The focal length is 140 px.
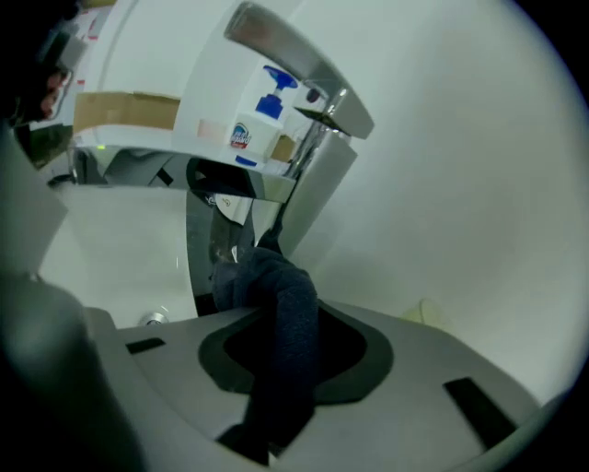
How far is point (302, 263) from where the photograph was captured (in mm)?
199

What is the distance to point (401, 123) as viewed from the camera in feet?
0.303

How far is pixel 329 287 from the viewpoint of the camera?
0.164m

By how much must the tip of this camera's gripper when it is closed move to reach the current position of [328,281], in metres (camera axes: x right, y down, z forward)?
(0.047, 0.008, 0.060)

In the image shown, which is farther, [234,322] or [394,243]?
[394,243]

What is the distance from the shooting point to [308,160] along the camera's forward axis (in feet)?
0.242

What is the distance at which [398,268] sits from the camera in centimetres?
10.8

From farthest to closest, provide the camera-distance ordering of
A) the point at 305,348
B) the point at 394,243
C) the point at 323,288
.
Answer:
the point at 323,288 → the point at 394,243 → the point at 305,348

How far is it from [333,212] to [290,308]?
0.387 ft

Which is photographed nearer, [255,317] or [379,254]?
[255,317]

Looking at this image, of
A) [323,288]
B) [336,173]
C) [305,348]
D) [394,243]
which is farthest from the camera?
[323,288]

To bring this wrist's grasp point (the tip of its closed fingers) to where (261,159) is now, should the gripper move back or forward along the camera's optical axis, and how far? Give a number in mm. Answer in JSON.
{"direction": "forward", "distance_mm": 29}

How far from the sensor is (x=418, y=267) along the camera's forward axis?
0.095m

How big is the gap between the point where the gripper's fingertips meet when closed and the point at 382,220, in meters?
0.111

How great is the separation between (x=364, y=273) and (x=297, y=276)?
0.081 metres

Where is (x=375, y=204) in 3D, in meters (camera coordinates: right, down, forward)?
(0.077, -0.028, 0.124)

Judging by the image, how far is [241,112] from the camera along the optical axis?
0.126 m

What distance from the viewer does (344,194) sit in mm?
148

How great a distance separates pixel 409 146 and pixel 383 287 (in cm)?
13.5

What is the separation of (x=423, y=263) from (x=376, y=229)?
53 millimetres

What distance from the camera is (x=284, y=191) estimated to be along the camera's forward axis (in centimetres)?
8.0

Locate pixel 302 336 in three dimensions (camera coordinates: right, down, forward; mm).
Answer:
(4, 59, 68)

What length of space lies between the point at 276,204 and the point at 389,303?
0.141 meters

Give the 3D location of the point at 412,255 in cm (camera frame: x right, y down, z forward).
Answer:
(10.2, 2.0, 9.9)

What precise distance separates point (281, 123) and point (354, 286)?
193 millimetres

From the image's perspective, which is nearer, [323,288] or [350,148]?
[350,148]

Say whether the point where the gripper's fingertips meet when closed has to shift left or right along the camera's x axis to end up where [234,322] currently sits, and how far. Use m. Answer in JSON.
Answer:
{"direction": "left", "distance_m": 0.028}
